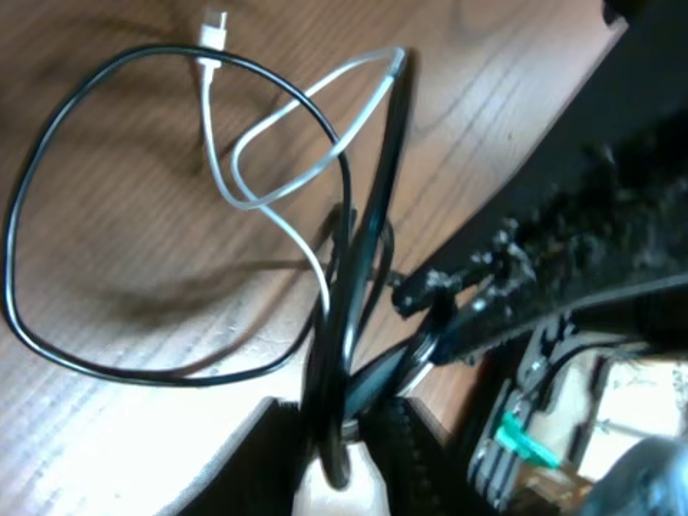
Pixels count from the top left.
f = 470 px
Is distance camera to the point at (506, 62) smaller than 790 mm? Reply YES or NO.
YES.
I need to know which of the point at (478, 493) and the point at (521, 121) is farther from the camera.
Of the point at (478, 493) and the point at (521, 121), the one farther from the camera is the point at (521, 121).
Could you check which is nearer to the camera, the point at (65, 119) or the point at (252, 340)?
Of the point at (252, 340) and the point at (65, 119), the one nearer the lens is the point at (65, 119).
